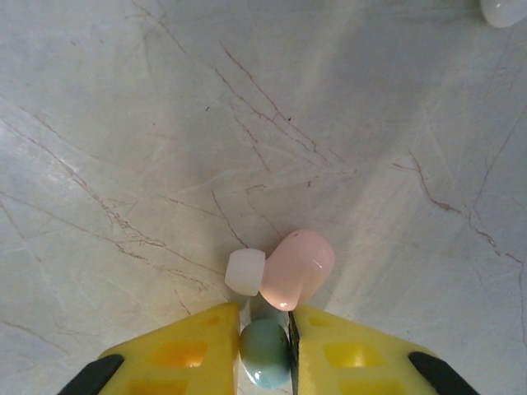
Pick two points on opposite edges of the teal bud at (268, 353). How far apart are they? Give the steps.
Physical size ~ 1.3 cm
Edge pixels: (241, 355), (288, 352)
Apparent size = sqrt((288 - 241)**2 + (355 - 352)**2) = 47 px
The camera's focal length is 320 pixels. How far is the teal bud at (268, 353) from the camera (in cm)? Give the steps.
Distance from the camera = focal length * physical size / apparent size = 320 * 1.3 / 47 = 8.9 cm
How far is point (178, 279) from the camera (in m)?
0.086
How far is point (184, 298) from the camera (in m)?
0.088
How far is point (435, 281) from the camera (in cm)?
10.7
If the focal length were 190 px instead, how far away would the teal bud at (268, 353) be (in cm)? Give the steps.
Distance from the camera = focal length * physical size / apparent size = 190 * 1.3 / 47 = 5.3 cm
